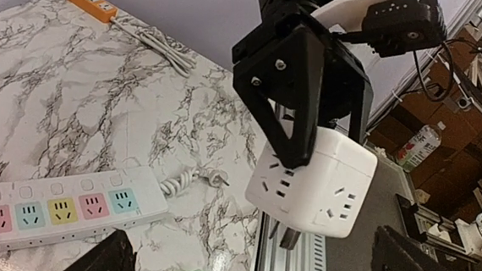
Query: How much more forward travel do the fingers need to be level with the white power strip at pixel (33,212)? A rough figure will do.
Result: 108 mm
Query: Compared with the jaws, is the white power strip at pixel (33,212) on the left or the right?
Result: Left
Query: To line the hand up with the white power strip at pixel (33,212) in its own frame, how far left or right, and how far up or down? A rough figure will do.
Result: Left 252 mm, down 135 mm
